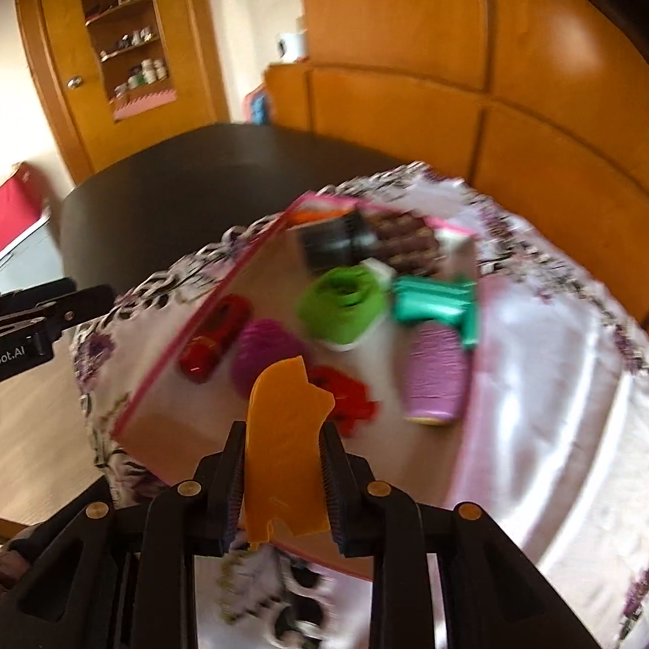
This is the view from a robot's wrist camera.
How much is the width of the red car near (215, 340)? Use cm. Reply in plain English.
In reality, the red car near (215, 340) is 2.6cm wide.
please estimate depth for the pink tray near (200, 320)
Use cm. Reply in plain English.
The pink tray near (200, 320) has a depth from the camera of 21.2cm.
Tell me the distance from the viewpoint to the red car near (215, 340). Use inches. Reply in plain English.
In this image, the depth of the red car near (215, 340) is roughly 7.9in.
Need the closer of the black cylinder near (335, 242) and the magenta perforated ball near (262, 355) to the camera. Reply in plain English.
In the comparison between the black cylinder near (335, 242) and the magenta perforated ball near (262, 355), the closer to the camera is the magenta perforated ball.
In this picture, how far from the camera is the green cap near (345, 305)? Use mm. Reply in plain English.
The green cap near (345, 305) appears at a camera distance of 190mm.
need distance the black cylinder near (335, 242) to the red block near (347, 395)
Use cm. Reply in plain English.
The black cylinder near (335, 242) and the red block near (347, 395) sit about 11.9cm from each other.
